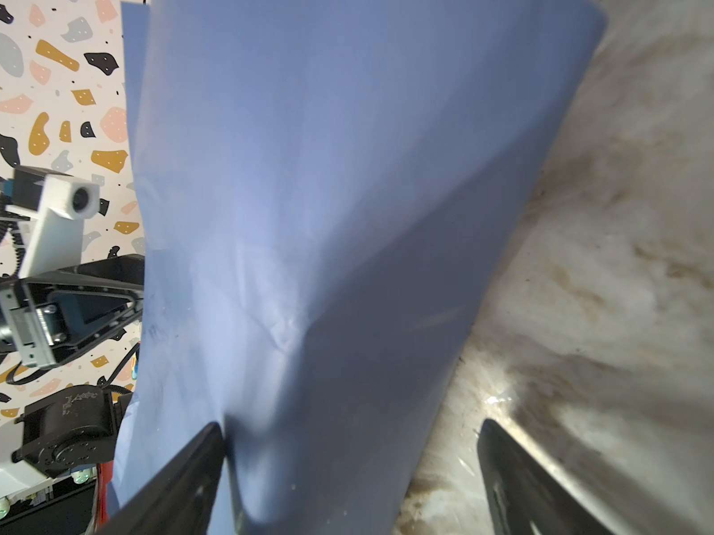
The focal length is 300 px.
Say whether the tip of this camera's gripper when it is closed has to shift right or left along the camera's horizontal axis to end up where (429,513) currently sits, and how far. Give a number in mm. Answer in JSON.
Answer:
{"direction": "right", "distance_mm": 33}

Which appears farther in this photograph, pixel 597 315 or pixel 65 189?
pixel 65 189

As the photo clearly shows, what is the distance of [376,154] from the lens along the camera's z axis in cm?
4.7

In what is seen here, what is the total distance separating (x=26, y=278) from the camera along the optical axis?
0.690ft

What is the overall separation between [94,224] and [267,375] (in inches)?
27.98

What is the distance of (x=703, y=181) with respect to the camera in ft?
0.229

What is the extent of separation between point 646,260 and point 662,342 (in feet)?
0.064

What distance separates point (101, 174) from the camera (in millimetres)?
555

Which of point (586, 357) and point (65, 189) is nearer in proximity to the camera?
point (586, 357)

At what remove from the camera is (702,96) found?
0.226 feet

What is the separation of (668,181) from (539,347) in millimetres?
52

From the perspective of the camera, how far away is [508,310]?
0.334 ft

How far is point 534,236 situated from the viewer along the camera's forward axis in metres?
0.095

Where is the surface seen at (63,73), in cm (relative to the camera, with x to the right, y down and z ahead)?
(-48.4, -30.0, 48.5)

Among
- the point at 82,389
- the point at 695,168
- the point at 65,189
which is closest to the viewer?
the point at 695,168

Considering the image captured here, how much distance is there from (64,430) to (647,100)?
0.529 metres

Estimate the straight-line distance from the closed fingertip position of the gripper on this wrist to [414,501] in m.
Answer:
0.069

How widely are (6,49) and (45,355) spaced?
0.526 metres

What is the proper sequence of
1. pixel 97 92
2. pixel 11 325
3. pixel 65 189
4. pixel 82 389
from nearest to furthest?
pixel 11 325 < pixel 65 189 < pixel 82 389 < pixel 97 92

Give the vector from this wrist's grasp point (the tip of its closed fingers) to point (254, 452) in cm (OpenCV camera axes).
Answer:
(-2.3, -0.6, -1.9)

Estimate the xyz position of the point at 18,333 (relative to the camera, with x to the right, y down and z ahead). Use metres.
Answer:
(-0.245, 0.044, 0.214)

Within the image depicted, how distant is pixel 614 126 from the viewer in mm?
80

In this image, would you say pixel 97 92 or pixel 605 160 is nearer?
pixel 605 160

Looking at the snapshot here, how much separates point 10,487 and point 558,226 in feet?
1.832

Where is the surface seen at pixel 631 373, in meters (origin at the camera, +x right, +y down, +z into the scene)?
(0.073, 0.026, 0.081)

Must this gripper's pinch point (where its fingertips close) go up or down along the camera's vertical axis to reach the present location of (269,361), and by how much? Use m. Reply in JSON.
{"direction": "up", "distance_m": 0.030}

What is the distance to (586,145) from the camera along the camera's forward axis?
0.278 ft
